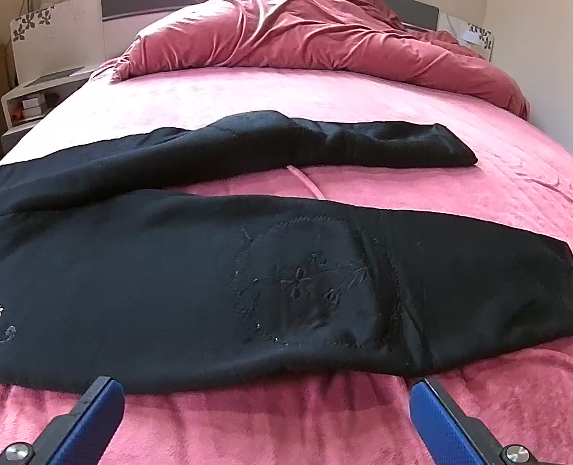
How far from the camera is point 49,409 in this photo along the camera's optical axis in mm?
180

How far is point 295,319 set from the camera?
0.835 ft

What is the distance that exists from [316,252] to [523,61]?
2226mm

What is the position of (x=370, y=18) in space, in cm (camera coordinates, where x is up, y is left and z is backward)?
(100.4, -39.5, -134.1)

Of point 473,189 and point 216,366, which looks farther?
point 473,189

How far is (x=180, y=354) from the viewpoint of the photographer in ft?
0.732

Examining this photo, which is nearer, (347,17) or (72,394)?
(72,394)

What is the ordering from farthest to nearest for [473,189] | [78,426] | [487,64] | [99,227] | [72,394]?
1. [487,64]
2. [473,189]
3. [99,227]
4. [72,394]
5. [78,426]

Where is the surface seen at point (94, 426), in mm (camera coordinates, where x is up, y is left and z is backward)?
(-55, 56, -76)

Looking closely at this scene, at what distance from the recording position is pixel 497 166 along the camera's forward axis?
56.5 centimetres

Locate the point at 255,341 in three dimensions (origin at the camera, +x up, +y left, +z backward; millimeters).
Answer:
(-78, 22, -237)

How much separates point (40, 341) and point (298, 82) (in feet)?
2.807

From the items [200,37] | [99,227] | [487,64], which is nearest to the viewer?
[99,227]

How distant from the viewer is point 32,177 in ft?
1.331

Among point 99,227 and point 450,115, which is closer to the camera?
point 99,227

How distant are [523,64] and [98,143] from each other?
7.455ft

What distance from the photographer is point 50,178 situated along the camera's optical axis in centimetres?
34.2

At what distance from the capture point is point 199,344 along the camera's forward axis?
0.231m

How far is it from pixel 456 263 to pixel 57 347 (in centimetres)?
36.4

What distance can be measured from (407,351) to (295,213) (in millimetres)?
172

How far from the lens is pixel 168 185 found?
383 millimetres

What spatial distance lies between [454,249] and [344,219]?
0.121m

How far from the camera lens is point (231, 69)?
0.988 metres
